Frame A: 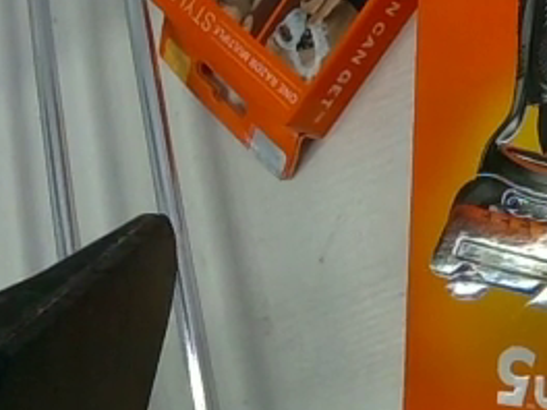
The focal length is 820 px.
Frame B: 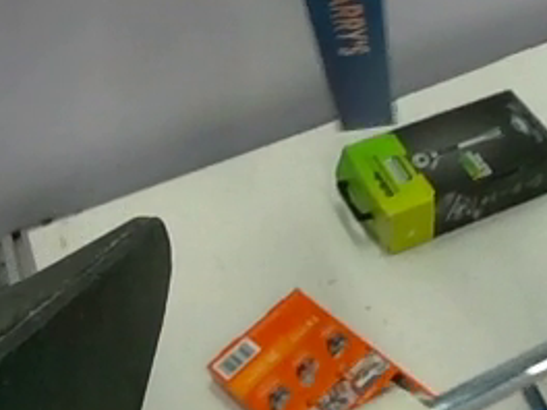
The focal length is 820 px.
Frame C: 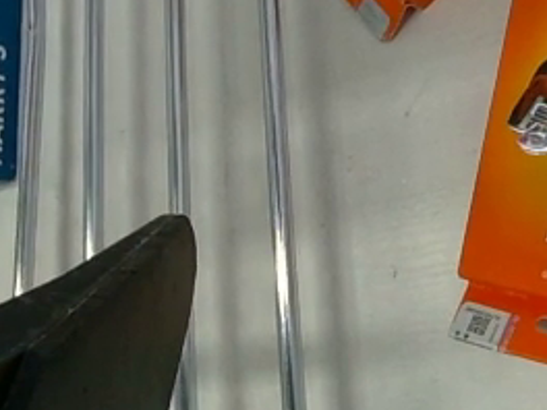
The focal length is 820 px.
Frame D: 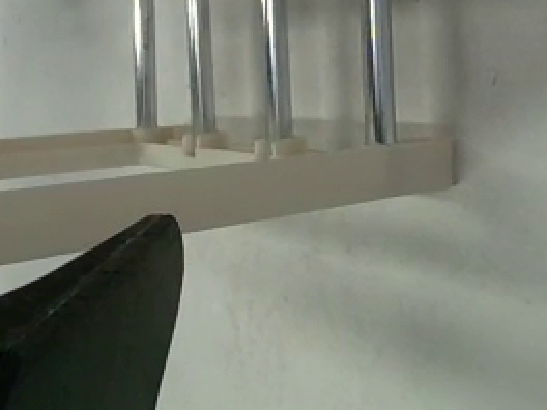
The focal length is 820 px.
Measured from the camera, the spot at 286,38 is 30.9cm away.
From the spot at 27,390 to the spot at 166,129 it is 30.9cm.
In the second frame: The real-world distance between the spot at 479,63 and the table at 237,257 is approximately 40.1cm.
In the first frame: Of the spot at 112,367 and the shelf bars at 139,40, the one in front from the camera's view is the spot at 112,367.
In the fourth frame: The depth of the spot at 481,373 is 26.2cm.
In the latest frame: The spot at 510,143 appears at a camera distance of 23.8cm.
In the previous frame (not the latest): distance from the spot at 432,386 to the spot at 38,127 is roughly 27.5cm
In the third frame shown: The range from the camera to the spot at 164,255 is 13.4cm.
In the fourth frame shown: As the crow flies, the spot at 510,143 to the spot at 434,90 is 3.6cm.
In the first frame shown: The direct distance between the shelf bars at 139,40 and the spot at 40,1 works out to 7.3cm.
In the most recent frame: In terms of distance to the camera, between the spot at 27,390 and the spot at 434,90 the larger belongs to the spot at 434,90.
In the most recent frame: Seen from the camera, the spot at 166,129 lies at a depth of 39.5cm.
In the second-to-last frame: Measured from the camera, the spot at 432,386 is 32.8cm away.
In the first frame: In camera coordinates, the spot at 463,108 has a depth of 26.0cm.
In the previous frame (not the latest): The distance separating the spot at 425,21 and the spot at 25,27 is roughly 25.8cm.
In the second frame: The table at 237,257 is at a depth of 75.8cm.
